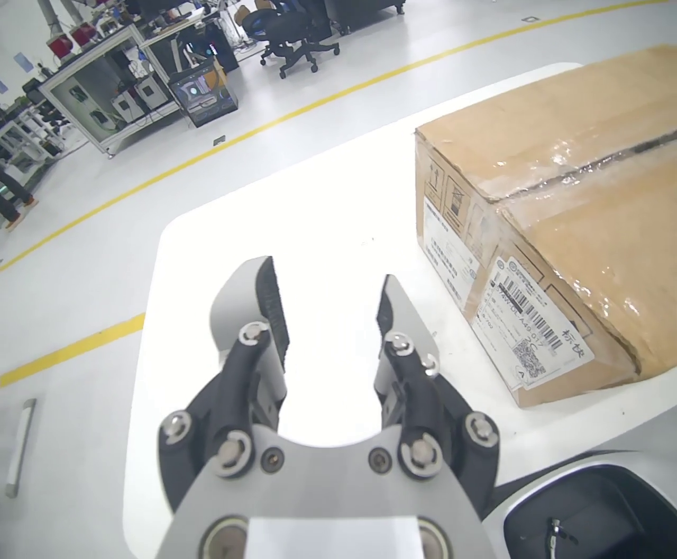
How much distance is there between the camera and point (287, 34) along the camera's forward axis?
2310 mm

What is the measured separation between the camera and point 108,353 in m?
1.24

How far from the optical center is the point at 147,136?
9.041ft

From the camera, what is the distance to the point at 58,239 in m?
2.09

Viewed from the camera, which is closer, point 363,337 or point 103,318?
point 363,337

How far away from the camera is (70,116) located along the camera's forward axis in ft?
7.82

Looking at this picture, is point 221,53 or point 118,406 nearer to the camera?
point 118,406

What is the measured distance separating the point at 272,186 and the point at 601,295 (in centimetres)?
52.4

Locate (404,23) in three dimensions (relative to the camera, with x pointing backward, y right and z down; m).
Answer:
(-2.492, 0.802, -2.739)

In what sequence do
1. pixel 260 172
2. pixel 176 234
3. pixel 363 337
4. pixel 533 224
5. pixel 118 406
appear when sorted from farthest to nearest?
pixel 260 172 → pixel 118 406 → pixel 176 234 → pixel 363 337 → pixel 533 224

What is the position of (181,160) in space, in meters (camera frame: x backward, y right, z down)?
(-2.170, -1.307, -1.075)

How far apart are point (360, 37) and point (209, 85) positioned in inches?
66.13

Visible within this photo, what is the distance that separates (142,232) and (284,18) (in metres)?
2.38

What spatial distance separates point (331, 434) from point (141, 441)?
10.46 inches

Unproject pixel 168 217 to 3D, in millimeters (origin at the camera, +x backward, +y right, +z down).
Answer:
(-1737, -1128, -450)

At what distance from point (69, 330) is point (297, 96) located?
2.46 meters

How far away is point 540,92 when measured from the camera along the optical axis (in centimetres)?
21.2

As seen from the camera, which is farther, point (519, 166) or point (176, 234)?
point (176, 234)

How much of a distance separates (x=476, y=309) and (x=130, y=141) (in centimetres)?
402.4

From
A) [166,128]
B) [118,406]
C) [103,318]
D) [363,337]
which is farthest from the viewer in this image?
[166,128]

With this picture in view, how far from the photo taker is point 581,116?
0.605 feet

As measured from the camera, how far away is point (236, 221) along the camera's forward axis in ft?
1.64

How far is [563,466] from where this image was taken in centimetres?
43.6
